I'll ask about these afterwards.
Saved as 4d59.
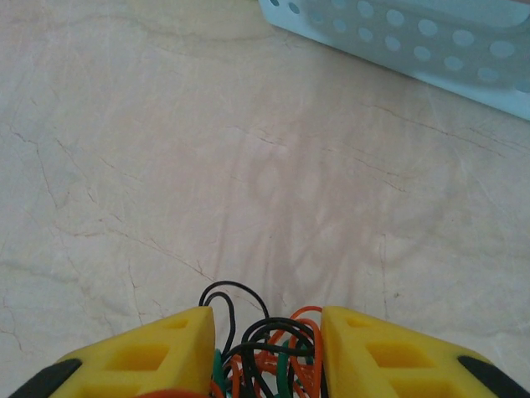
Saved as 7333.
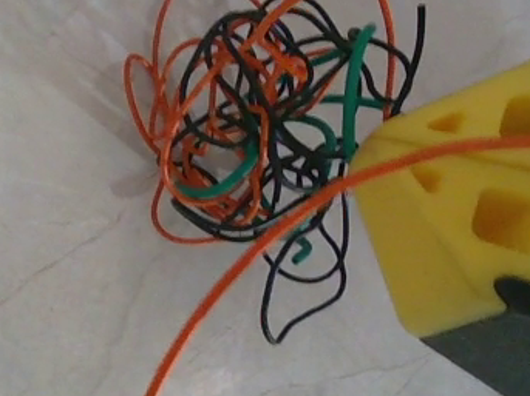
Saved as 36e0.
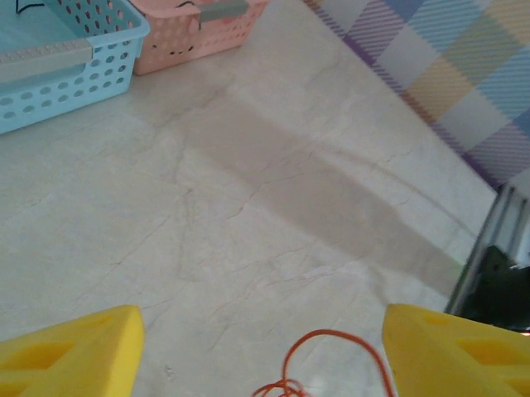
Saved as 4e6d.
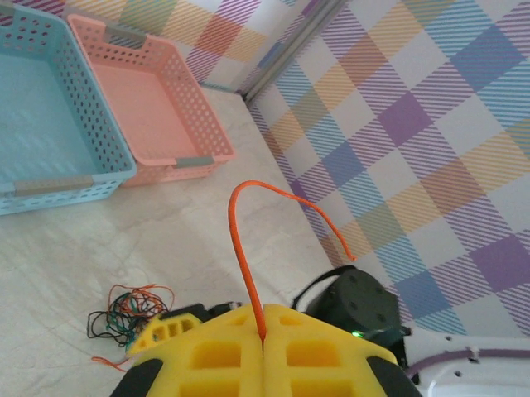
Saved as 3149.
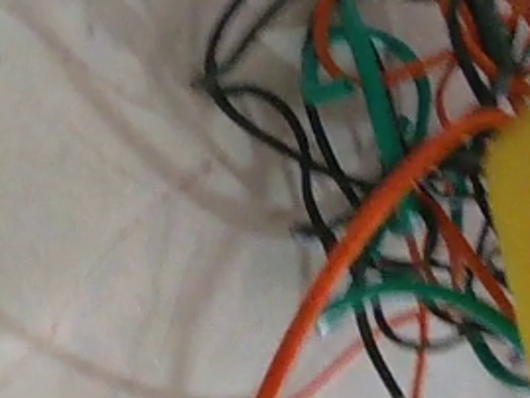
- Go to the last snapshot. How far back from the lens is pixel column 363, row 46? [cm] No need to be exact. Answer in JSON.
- {"value_cm": 13}
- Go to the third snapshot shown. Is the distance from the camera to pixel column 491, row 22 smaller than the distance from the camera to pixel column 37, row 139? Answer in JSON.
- {"value": false}
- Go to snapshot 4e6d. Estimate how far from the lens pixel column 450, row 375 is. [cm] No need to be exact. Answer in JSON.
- {"value_cm": 30}
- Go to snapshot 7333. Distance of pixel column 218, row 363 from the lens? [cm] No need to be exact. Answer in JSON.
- {"value_cm": 21}
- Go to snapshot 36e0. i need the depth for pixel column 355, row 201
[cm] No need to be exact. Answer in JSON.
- {"value_cm": 41}
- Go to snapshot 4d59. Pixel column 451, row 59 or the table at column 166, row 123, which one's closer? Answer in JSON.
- {"value": "pixel column 451, row 59"}
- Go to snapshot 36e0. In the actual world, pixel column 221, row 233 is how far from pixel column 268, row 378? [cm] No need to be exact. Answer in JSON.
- {"value_cm": 13}
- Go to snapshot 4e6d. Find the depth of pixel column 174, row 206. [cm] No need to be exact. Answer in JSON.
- {"value_cm": 56}
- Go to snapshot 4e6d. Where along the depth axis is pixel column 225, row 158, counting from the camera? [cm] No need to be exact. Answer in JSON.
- {"value_cm": 58}
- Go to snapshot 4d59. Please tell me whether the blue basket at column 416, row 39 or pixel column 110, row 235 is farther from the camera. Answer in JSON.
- {"value": "pixel column 110, row 235"}
